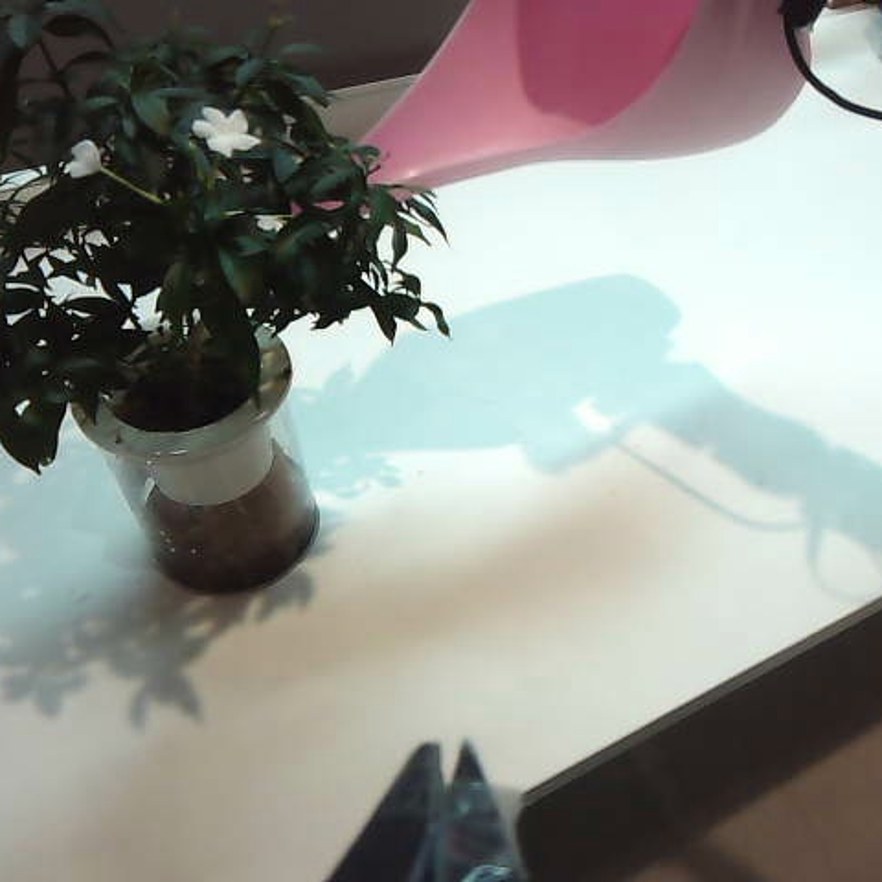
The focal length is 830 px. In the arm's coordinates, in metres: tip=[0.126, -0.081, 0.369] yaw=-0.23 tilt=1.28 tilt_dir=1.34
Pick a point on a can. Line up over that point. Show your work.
Can: at (570, 81)
Spot straight below the gripper: below the picture
Offset right in the picture ≈ 0.027 m
Offset up in the picture ≈ 0.415 m
Picture right, in the arm's axes = (cos(yaw), sin(yaw)) = (cos(-0.23), sin(-0.23)) = (0.974, -0.228)
Picture up, in the arm's axes = (-sin(yaw), cos(yaw)) = (0.228, 0.974)
Move = offset right * picture right + offset up * picture up = 0.027 * (0.974, -0.228) + 0.415 * (0.228, 0.974) = (0.121, 0.398) m
Goal = tip + move = (0.126, -0.081) + (0.121, 0.398) = (0.247, 0.317) m
Length of the move = sqrt(0.121^2 + 0.398^2) = 0.416 m
Lined up before the move (within 0.02 m)? 0.416 >= 0.02, so no
